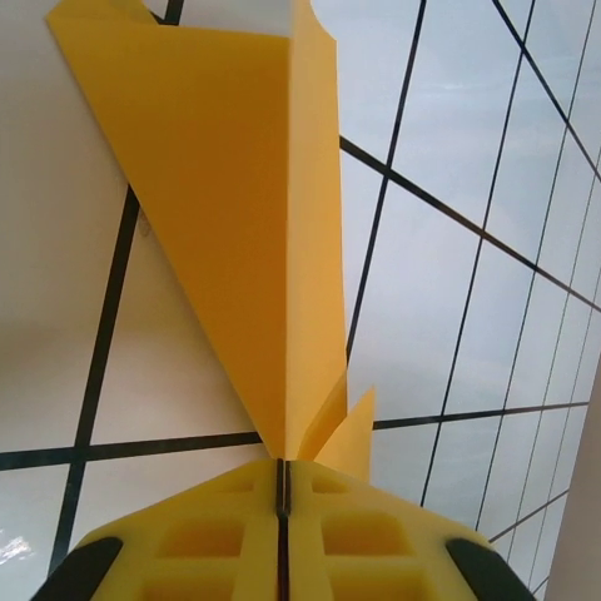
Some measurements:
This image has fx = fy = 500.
Q1. Give the lateral move that would center the gripper on the orange-yellow paper located at (x=219, y=119).
A1. 16 mm left, approximately.

Q2. Report the orange-yellow paper located at (x=219, y=119)'s offset above or below the gripper's aim line in the end effector's frame.
A2. A correction of 59 mm up.

Q3. What forward advance puts the fingertips level with the orange-yellow paper located at (x=219, y=119)?
A3. Around 60 mm to go.

